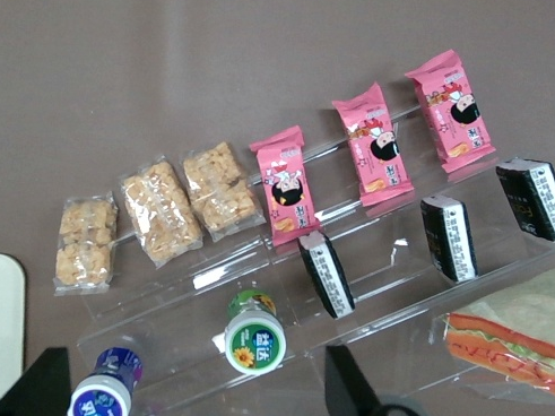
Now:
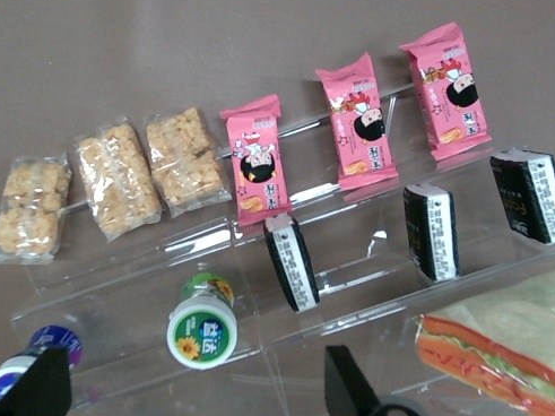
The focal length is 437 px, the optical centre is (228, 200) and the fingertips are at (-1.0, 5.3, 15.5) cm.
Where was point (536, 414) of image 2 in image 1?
out of view
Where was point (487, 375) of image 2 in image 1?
[511, 362]
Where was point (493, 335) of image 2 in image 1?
[513, 325]
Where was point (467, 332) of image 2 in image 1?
[490, 325]
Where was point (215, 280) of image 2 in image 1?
[259, 296]
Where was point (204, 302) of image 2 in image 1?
[254, 315]
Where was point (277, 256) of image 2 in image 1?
[314, 270]
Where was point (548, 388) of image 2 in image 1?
out of view
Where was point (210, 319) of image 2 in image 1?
[261, 330]
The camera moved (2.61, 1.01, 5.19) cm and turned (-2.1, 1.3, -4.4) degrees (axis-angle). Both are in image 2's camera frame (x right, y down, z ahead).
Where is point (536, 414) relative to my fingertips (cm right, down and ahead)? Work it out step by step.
Match in image 1: out of view, so can't triangulate
Depth ≈ 27.9 cm
Right of the camera ≈ 19.9 cm
Down from the camera ≈ 13.8 cm
Offset = (right, down, depth) - fingertips = (19.9, 13.8, 27.9) - (-1.0, 5.3, 15.5) = (20.9, 8.5, 12.4) cm
Is that point where the fingertips would close? no
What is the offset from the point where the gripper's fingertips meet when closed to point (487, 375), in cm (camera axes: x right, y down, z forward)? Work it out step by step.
Match in image 1: (511, 362)
Lens distortion: small
Without the rotation = (511, 362) rotated by (2.1, -1.3, 4.4) degrees = (481, 362)
Shift in y = 362 - 375 = -13 px
Pixels from centre = 362 - 200 = 162 px
Depth = (focal length * move down - pixels from centre * move ahead) / shift = (437 * 1.01 - 162 * 5.19) / (-13) = (441.37 - 840.78) / (-13) = -399.41 / (-13) = 30.7 cm
Right of the camera ≈ 18.4 cm
Down from the camera ≈ 12.5 cm
Offset = (right, down, depth) - fingertips = (18.4, 12.5, 30.7) - (-1.0, 5.3, 15.5) = (19.4, 7.2, 15.2) cm
Is that point where the fingertips would close? no
